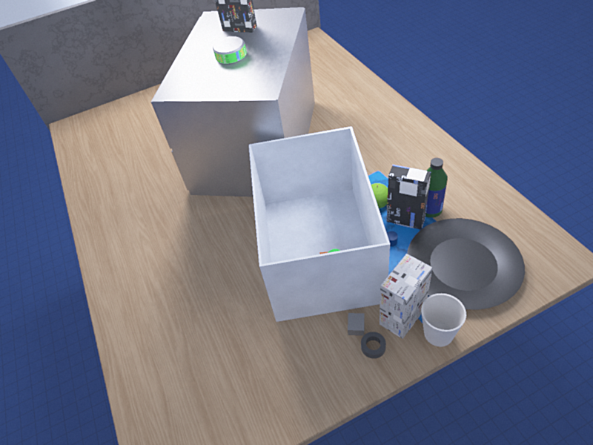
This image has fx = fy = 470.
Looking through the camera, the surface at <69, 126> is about 1729mm away.
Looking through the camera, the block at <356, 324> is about 1047mm away.
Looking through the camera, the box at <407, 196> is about 1155mm away.
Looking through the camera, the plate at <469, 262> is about 1139mm away.
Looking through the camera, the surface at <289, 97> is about 1235mm away.
